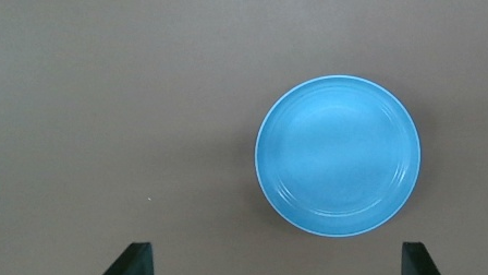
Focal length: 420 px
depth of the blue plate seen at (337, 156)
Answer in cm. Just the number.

52.1

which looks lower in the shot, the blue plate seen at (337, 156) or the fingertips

the fingertips

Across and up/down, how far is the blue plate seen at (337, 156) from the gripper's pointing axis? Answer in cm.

4.9 to the right, then 4.8 down

